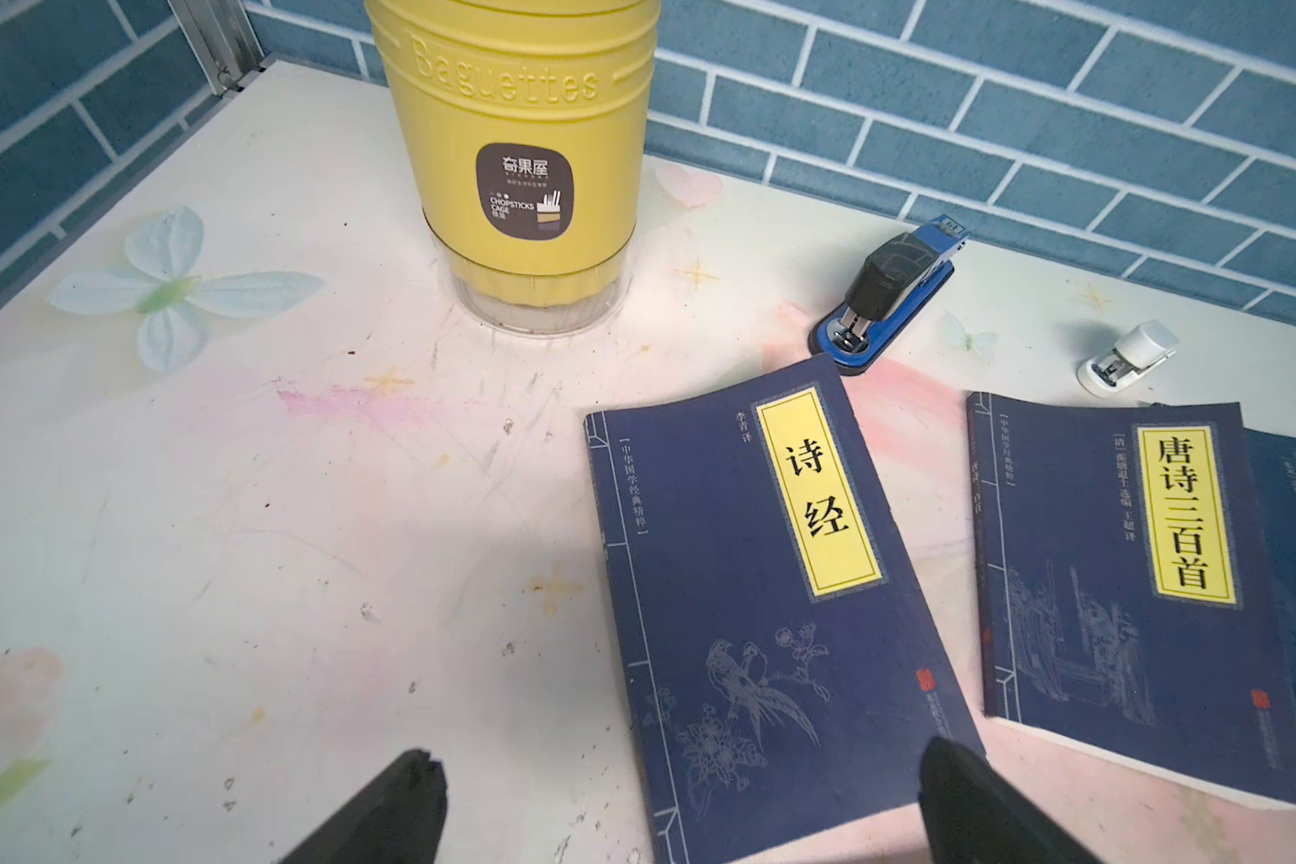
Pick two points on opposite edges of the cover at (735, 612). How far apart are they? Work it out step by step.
True size: about 12.6 cm
Endpoints: (621, 651), (907, 556)
Size in the image = sqrt((907 - 621)^2 + (651 - 556)^2) = 301 px
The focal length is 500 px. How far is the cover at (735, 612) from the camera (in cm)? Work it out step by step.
Depth = focal length * true size / size in the image = 500 * 12.6 / 301 = 20.9 cm
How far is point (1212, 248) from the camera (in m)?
0.414
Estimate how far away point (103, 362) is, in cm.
23.9
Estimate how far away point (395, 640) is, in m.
0.202
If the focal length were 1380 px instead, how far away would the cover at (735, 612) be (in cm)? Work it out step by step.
Depth = focal length * true size / size in the image = 1380 * 12.6 / 301 = 57.8 cm
